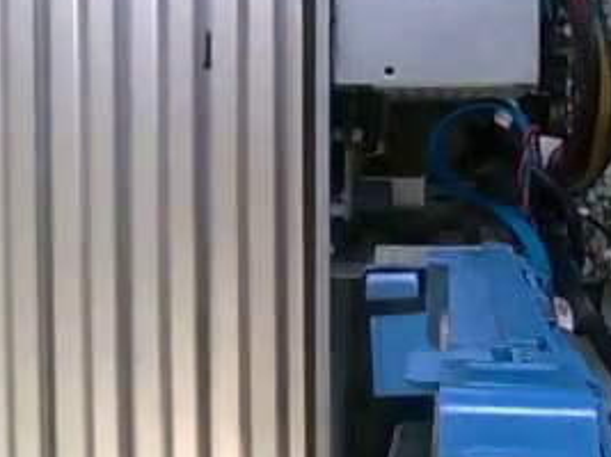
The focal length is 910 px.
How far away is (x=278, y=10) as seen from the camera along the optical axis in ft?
1.456

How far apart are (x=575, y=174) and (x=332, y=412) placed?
0.138 metres

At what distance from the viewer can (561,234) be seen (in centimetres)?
34.9

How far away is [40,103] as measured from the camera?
0.467 meters

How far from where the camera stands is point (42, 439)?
1.576ft

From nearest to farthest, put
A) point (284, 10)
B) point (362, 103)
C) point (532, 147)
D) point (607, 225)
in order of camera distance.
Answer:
point (362, 103) → point (532, 147) → point (607, 225) → point (284, 10)

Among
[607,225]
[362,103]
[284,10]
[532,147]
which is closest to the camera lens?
[362,103]

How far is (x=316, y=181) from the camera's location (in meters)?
0.273

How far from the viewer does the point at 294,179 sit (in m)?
0.449

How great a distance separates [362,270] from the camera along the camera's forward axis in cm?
28.9

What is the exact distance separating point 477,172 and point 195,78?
0.169 metres

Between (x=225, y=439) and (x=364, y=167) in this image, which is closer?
(x=364, y=167)

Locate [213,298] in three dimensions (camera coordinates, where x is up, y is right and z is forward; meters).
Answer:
(-0.034, -0.044, 0.460)

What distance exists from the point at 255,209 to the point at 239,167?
2.2cm

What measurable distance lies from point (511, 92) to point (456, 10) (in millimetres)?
38

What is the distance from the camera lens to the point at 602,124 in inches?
12.96

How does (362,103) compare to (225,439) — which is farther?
(225,439)

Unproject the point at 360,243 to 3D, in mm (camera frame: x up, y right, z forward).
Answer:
(-5, 20, 317)

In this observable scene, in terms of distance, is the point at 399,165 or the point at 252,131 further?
the point at 252,131

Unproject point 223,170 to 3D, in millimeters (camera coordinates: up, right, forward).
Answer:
(29, -39, 454)

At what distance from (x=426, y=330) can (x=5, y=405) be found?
0.908 ft

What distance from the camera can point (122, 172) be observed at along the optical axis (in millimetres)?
461

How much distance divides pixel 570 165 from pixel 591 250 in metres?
0.077
